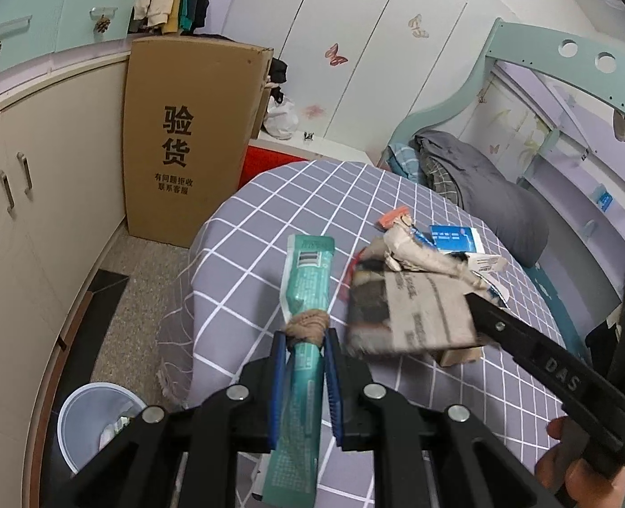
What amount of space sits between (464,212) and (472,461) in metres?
0.548

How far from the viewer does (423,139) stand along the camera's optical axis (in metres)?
1.375

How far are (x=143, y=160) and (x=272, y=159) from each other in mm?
604

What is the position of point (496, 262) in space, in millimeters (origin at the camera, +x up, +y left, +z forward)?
(-8, -256, 321)

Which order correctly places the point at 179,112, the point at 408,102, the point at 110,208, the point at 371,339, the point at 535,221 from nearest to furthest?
the point at 371,339
the point at 179,112
the point at 110,208
the point at 535,221
the point at 408,102

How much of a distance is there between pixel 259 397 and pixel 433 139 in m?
1.612

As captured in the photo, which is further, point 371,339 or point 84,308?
point 84,308

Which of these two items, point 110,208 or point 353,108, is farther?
point 353,108

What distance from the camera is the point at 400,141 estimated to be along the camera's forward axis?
4.913 feet

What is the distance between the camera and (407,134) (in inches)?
57.74

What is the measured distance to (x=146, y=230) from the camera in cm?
102.0

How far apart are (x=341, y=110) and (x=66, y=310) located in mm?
1585

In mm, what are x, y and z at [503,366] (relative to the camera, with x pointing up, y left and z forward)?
(-114, -203, 221)

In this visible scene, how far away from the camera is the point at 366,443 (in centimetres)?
6.2

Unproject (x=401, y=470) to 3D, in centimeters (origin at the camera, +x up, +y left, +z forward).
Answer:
(-4.7, -2.0, 4.4)

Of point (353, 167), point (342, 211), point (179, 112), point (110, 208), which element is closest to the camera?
point (342, 211)

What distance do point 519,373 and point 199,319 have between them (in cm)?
32.4

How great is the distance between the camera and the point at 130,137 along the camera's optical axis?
2.422ft

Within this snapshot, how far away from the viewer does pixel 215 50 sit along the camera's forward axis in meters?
0.595

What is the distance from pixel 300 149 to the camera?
125.7 cm

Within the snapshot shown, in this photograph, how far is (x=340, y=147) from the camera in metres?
1.471

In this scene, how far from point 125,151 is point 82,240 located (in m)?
0.348

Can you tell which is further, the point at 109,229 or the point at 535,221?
the point at 535,221
